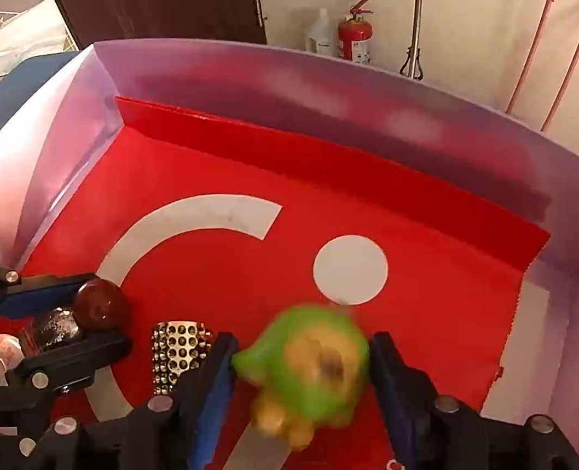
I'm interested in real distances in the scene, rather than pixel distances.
| distance point (357, 67) to point (511, 86) | 48.3 inches |
| range to point (338, 262) | 5.8 inches |
| camera-to-point (394, 409) distance | 3.1 inches |
| real distance point (338, 262) to point (394, 409) | 3.0 inches |
| point (432, 274) ↔ point (407, 313) distance | 0.8 inches |
| point (432, 274) depth (from camera) | 5.3 inches |
| point (407, 313) observed depth | 5.1 inches |
